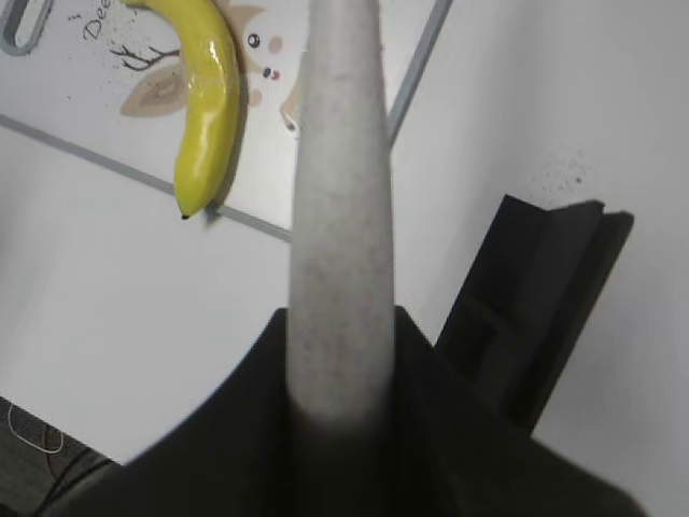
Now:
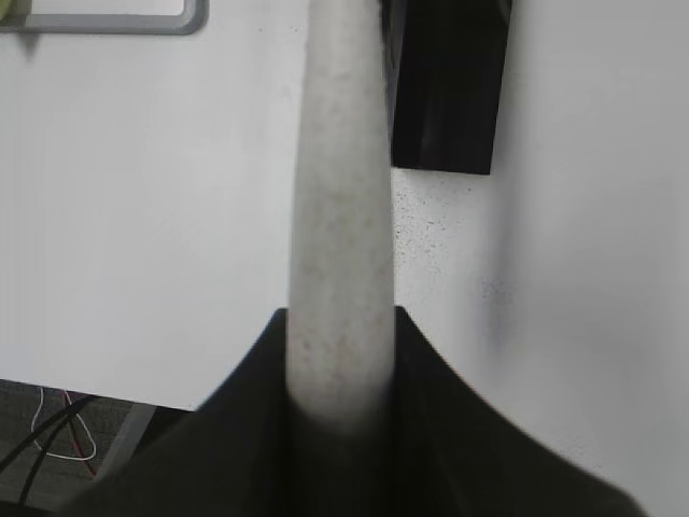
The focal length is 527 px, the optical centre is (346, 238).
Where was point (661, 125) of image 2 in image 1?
[653, 460]
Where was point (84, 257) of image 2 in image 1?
[194, 386]
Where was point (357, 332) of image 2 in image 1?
moved
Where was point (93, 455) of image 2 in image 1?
[57, 450]
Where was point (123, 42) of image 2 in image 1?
[283, 247]
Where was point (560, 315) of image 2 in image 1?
out of view
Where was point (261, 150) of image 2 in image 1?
hidden
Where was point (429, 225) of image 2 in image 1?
hidden
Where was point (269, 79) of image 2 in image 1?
hidden
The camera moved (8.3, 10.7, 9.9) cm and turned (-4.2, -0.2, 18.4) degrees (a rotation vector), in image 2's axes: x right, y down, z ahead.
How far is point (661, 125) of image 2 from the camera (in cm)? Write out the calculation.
Same point in image 1: (653, 460)
Lens distortion: small
Corrected for the turn = (653, 460) rotated by (4.2, 0.2, -18.4) degrees = (696, 312)
Disparity in y = 312 - 125 = 187 px
Pixels from centre = 312 - 238 = 74 px
Depth = (focal length * move down - pixels from centre * move ahead) / disparity = (527 * 10.7 - 74 * 9.9) / 187 = (5638.9 - 732.6) / 187 = 4906.3 / 187 = 26.2 cm
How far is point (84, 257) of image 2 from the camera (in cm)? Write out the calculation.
Same point in image 1: (194, 386)
Lens distortion: small
Corrected for the turn = (194, 386) rotated by (4.2, 0.2, -18.4) degrees = (246, 385)
Disparity in x = 246 - 84 = 162 px
Pixels from centre = 246 - 346 = -100 px
Depth = (focal length * move right - pixels from centre * move ahead) / disparity = (527 * 8.3 - (-100) * 9.9) / 162 = (4374.1 - (-990)) / 162 = 5364.1 / 162 = 33.1 cm
